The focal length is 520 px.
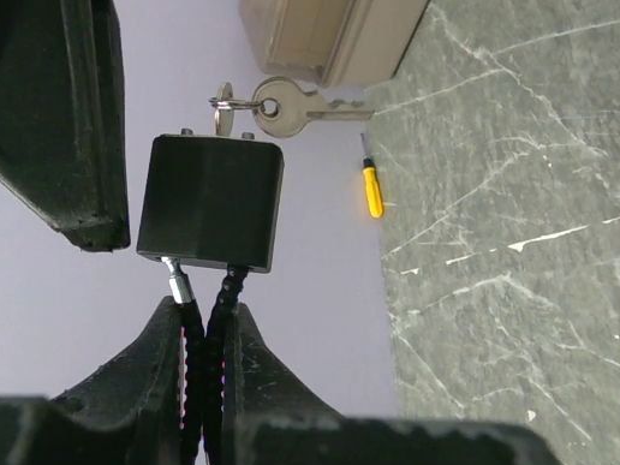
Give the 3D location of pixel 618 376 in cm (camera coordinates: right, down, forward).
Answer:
(26.6, 12.6, 48.7)

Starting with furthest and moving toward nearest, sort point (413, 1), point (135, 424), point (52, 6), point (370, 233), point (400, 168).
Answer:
point (370, 233) > point (400, 168) > point (413, 1) > point (52, 6) > point (135, 424)

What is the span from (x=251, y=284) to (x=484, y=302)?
1.065 feet

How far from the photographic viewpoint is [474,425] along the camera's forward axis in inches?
1.41

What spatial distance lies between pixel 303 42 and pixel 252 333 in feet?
2.228

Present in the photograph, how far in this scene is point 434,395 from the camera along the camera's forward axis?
0.731 meters

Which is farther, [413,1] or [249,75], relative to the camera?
[249,75]

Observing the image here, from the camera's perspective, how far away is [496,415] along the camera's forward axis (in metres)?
0.620

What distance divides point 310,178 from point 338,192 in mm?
52

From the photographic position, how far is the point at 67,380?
2.144 ft

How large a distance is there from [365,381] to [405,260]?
0.647 ft

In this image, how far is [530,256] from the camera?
57.9 centimetres

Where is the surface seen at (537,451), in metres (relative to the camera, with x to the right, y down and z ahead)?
(0.014, 0.014, 0.035)

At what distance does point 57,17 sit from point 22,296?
64.9cm

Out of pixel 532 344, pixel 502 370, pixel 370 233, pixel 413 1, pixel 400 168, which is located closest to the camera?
pixel 532 344

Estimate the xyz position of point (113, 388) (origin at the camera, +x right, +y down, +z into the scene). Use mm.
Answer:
(-31, 25, 78)

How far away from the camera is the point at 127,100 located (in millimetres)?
763

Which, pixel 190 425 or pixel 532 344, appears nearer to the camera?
pixel 190 425

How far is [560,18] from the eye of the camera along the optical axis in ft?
1.794

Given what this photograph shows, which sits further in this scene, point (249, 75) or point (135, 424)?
point (249, 75)

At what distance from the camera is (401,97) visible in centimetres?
80.1

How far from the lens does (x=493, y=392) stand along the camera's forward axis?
62.6 centimetres

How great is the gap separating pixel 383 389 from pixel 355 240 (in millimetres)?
237
